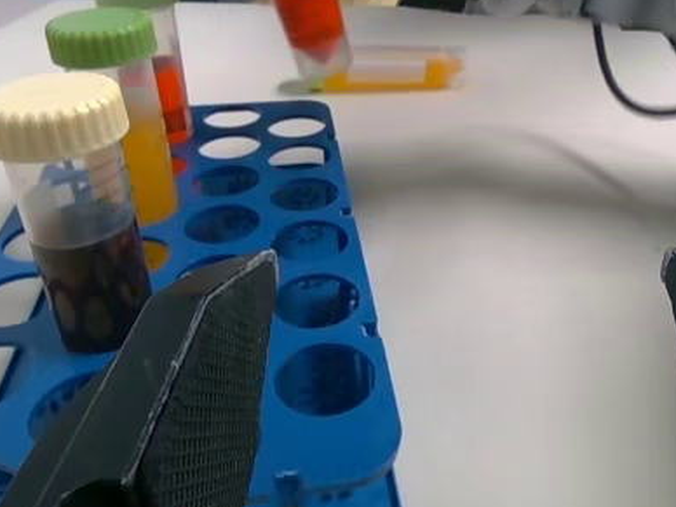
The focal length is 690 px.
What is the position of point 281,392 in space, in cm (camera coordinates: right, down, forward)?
(-1.6, 3.9, 20.1)

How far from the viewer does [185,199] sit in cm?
28.4

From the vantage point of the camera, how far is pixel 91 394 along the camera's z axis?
0.070 metres

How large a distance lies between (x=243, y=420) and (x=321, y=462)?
8.8 cm

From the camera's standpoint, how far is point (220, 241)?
10.76 inches

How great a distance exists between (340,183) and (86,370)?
0.127 metres

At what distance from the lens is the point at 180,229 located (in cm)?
26.5

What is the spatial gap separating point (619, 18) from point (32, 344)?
0.275 m

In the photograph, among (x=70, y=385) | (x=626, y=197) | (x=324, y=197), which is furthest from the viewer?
(x=626, y=197)

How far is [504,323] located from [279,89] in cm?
28.5

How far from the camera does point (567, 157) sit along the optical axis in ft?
1.308

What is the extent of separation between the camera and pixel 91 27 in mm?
232

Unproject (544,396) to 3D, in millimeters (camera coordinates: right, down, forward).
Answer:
(74, 52, 244)

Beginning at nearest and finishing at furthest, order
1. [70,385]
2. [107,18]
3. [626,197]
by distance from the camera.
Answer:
[70,385], [107,18], [626,197]

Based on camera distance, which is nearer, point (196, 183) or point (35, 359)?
point (35, 359)

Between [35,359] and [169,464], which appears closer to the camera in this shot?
[169,464]

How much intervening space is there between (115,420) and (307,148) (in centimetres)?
28.8

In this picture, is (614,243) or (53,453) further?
(614,243)

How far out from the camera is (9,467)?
180 millimetres

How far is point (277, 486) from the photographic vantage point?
0.554 feet

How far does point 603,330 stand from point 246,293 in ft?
0.709

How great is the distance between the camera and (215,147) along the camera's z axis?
1.166 feet

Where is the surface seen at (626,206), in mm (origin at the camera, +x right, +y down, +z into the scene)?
(153, -25, 351)
